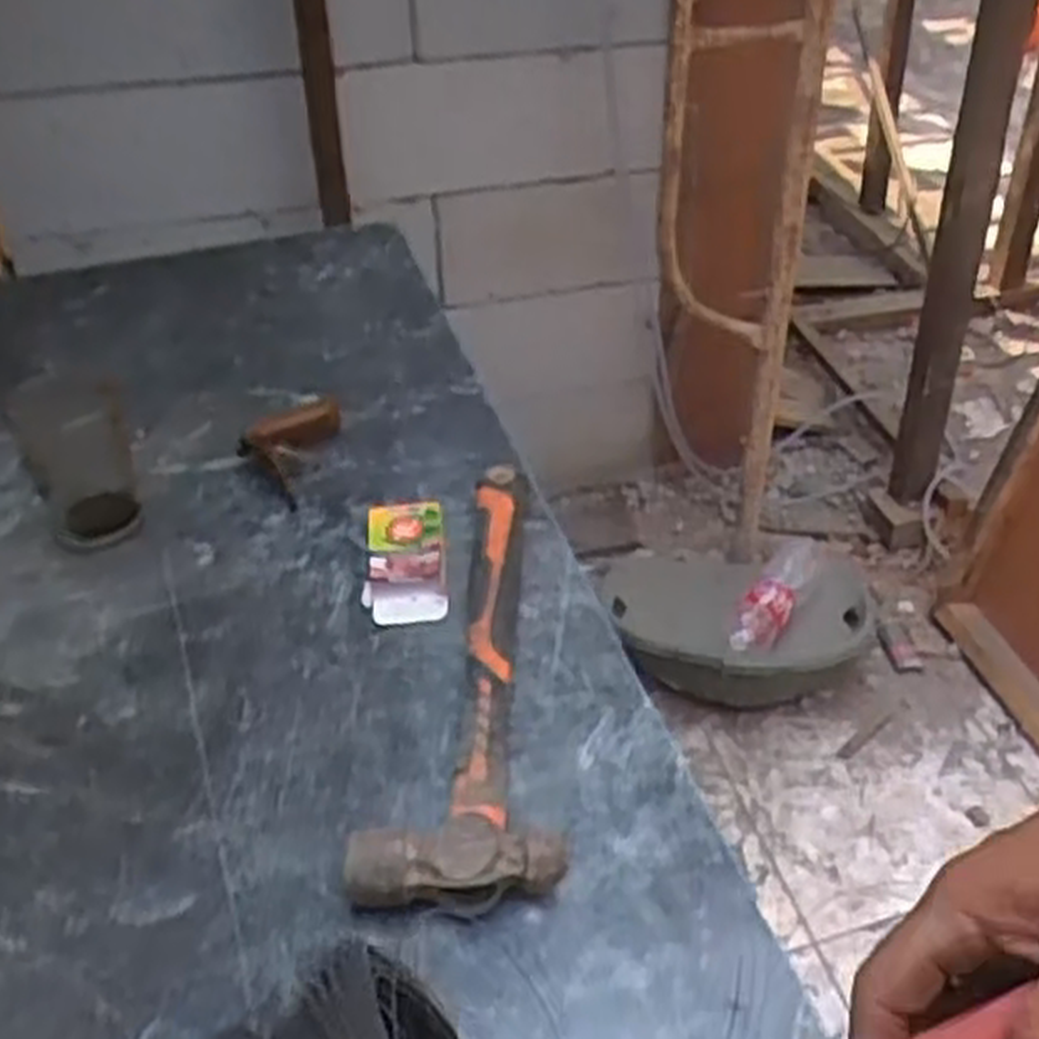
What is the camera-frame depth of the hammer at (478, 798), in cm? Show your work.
Edge pixels: (490, 468), (487, 909)
Real size across the view ~ 28.5 cm
Size in the image = sqrt((490 - 487)**2 + (909 - 468)**2) = 441 px
Focal length ~ 1190 px
Depth = focal length * real size / size in the image = 1190 * 28.5 / 441 = 76.9 cm
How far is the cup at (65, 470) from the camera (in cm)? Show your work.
Edge pixels: (57, 372), (92, 549)
Real size across the view ~ 13.0 cm
Size in the image = sqrt((92 - 57)**2 + (549 - 372)**2) = 180 px
Depth = focal length * real size / size in the image = 1190 * 13.0 / 180 = 85.9 cm
